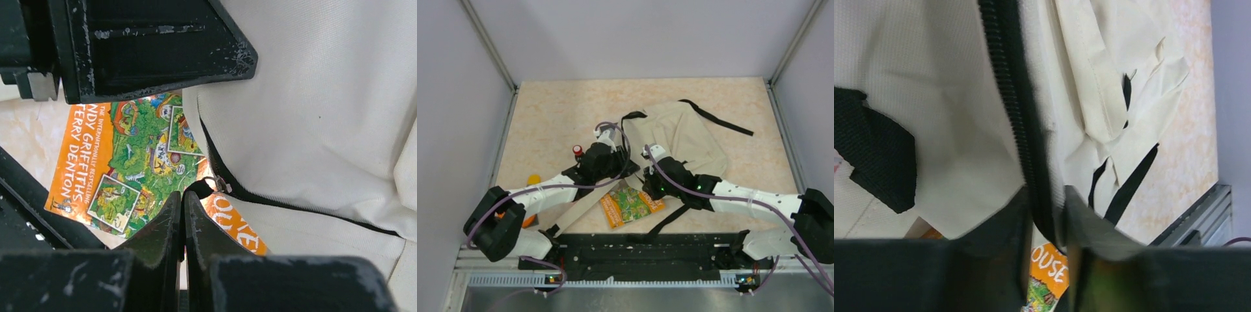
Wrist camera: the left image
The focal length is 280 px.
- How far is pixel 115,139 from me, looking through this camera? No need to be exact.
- 24 centimetres
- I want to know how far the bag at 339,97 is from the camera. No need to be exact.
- 19 centimetres
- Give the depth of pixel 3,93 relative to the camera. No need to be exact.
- 29 centimetres
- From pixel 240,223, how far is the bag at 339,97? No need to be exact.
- 11 centimetres
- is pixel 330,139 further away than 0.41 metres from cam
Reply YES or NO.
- NO
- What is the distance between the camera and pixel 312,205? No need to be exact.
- 21 centimetres
